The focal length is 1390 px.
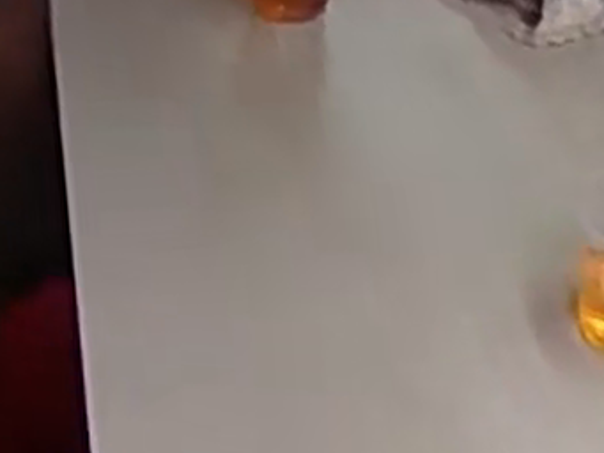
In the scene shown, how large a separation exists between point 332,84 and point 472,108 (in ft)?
0.295

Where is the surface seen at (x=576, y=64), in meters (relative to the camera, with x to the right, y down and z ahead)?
(0.163, -0.097, 0.819)

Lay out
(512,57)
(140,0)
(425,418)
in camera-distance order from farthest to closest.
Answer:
(140,0) → (512,57) → (425,418)

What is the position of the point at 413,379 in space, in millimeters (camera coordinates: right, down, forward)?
(52, 71, 649)

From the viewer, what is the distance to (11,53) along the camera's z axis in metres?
1.325

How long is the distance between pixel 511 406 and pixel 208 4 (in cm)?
36.9

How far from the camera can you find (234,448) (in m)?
0.618

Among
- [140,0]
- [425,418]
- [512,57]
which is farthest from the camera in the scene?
[140,0]

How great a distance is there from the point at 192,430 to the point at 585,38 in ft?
1.209

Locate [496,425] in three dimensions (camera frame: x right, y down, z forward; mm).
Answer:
(88, 90, 625)

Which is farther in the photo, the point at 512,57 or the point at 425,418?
the point at 512,57

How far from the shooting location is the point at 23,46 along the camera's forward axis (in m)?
1.315

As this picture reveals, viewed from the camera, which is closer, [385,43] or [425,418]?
[425,418]

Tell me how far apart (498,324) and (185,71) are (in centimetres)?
30.4

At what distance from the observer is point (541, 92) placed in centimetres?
79.7

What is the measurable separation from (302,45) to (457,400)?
291 mm

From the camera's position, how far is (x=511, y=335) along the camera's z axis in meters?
0.660

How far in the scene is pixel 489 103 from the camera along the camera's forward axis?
79.8 centimetres

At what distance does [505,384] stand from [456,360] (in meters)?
0.027

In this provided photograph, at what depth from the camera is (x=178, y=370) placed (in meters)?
0.655

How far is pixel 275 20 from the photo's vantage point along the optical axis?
85.3 cm

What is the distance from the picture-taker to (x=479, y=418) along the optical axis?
2.062 feet
